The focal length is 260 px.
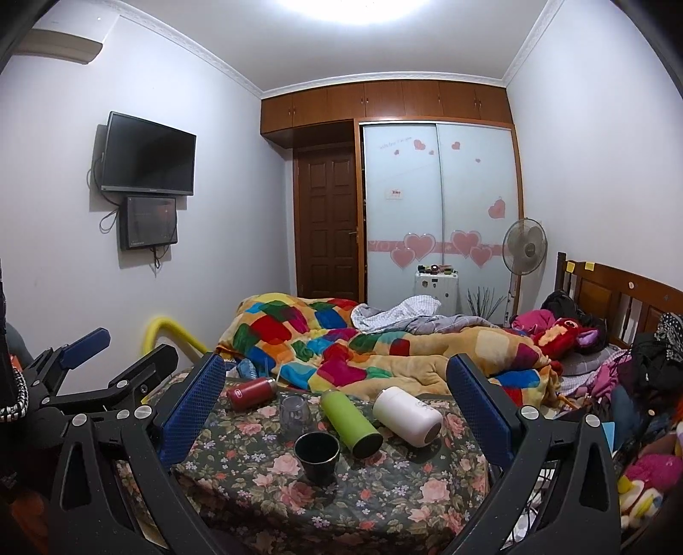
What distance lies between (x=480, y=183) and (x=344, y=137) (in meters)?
1.530

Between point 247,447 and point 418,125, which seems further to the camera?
point 418,125

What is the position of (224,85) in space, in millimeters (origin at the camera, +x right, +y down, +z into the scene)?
(-944, -1714, 1683)

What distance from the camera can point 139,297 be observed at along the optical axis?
3.969 feet

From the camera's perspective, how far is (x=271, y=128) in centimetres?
236.0

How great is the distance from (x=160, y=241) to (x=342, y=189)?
2157 millimetres

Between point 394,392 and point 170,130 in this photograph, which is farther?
point 170,130

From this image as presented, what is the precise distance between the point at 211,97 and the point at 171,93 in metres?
0.458

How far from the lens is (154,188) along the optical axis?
3.876ft

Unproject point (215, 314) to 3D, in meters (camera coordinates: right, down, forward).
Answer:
(-0.924, 0.255, 1.922)

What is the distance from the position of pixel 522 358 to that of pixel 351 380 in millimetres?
600

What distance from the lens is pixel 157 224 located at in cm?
124.6

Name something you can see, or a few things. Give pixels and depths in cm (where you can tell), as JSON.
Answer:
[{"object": "clear glass cup", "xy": [295, 412]}, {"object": "green flask", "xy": [351, 423], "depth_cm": 44.7}, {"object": "black cup", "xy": [317, 456], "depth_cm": 38.6}, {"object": "colourful quilt", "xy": [363, 346], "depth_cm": 104.2}, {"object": "floral tablecloth", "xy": [384, 491], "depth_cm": 33.3}, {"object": "red flask", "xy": [252, 391], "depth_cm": 57.5}]

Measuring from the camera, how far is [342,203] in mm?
2961

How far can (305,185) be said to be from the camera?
9.995ft

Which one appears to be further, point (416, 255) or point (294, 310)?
point (416, 255)

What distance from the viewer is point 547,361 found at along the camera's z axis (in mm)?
694

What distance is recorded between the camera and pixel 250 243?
94.93 inches
